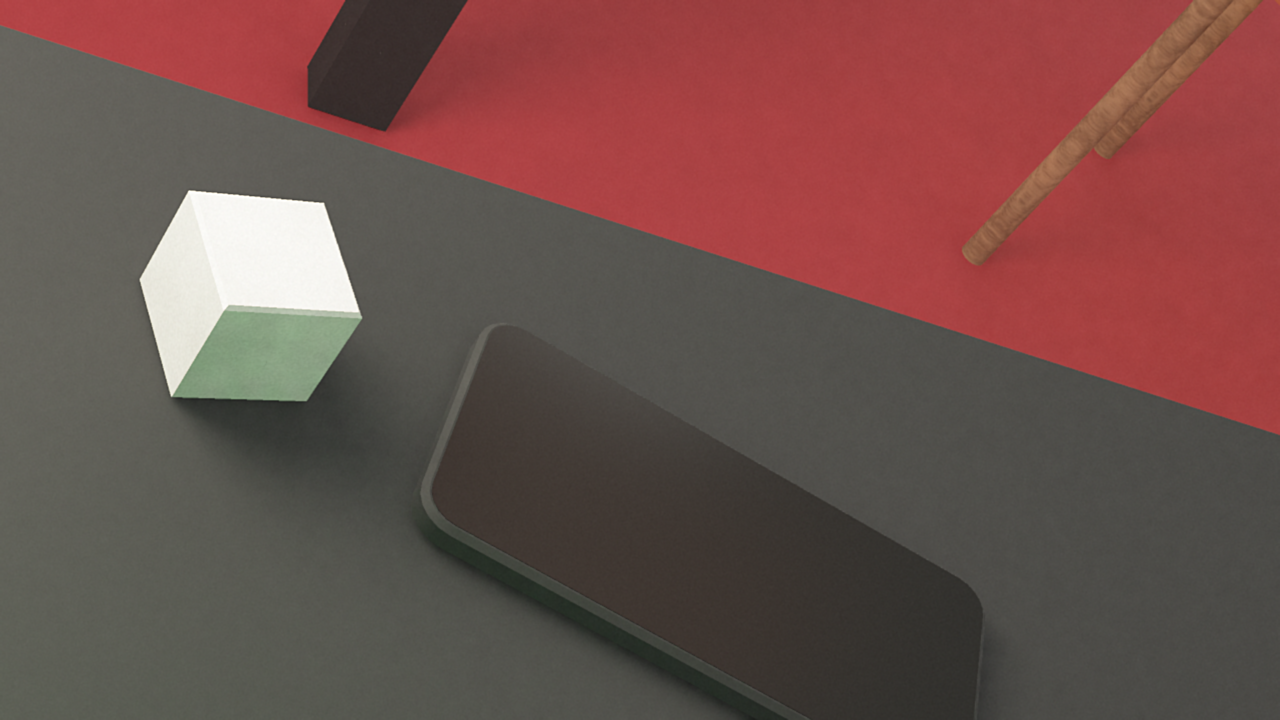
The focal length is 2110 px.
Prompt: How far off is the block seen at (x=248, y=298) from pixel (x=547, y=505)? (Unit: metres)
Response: 0.088

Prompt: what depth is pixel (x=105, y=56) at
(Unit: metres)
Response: 1.748

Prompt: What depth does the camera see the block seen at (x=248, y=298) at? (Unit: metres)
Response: 0.443

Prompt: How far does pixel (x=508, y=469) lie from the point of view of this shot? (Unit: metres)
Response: 0.486

